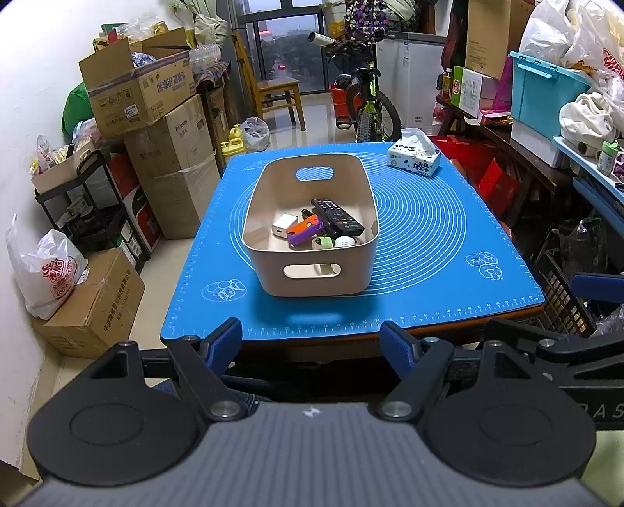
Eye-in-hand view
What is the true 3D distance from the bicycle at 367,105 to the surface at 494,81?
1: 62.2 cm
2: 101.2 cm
1: 62.2 cm
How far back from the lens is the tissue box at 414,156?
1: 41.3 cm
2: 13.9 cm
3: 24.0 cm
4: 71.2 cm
4: 71.2 cm
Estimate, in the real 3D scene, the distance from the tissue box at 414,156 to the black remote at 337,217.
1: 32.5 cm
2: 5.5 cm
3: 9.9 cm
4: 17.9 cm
1: 32.5 cm
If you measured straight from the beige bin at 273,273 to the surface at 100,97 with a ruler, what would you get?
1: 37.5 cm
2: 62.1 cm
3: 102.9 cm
3: 102.9 cm
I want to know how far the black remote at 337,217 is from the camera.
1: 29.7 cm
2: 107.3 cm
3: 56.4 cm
3: 56.4 cm
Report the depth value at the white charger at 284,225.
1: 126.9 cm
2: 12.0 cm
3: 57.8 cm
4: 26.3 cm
3: 57.8 cm
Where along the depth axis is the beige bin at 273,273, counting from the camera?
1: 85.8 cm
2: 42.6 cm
2: 42.6 cm
